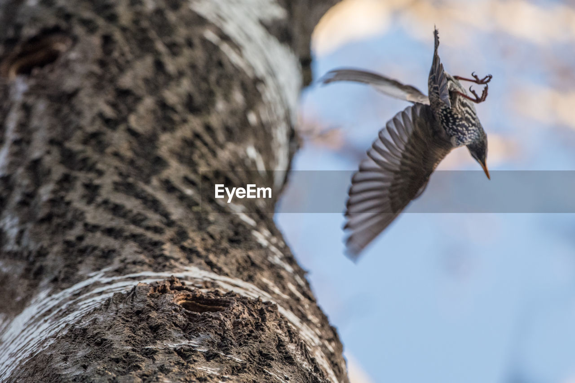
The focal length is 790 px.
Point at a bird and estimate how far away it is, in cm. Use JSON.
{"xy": [410, 146], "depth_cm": 56.5}
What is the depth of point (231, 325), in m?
0.465
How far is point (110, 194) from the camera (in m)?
0.556
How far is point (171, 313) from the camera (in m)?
0.462
